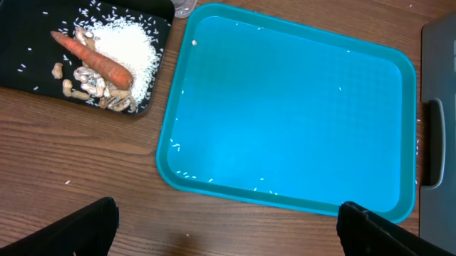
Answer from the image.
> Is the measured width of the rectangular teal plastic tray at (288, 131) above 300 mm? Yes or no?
yes
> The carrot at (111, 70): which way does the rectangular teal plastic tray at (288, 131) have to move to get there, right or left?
left
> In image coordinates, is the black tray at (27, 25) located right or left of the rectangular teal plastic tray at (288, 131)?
left
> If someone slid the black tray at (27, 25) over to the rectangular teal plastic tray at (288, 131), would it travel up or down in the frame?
down
